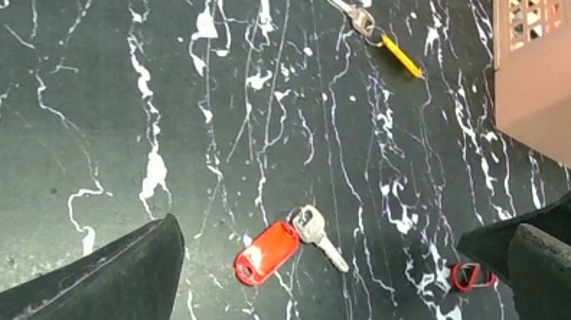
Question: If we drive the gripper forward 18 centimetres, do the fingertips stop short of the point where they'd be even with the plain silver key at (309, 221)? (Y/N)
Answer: N.

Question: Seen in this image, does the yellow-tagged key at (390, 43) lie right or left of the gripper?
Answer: Right.

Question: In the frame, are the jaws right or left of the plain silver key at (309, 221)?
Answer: Right.

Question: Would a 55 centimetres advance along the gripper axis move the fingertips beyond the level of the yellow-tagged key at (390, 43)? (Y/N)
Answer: Y.

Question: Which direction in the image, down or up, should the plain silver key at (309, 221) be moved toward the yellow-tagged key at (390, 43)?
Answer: Up.

